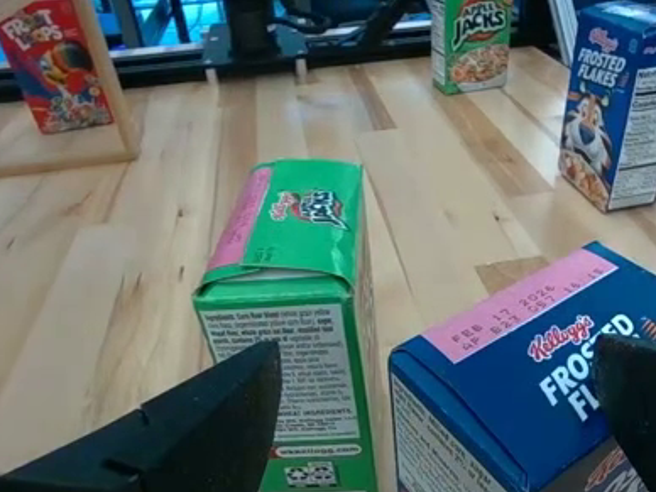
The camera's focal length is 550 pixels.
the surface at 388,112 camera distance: 57.3 cm
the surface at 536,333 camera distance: 11.4 cm
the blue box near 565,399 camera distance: 10.0 cm
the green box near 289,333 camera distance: 15.2 cm
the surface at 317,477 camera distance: 19.1 cm
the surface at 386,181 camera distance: 44.6 cm
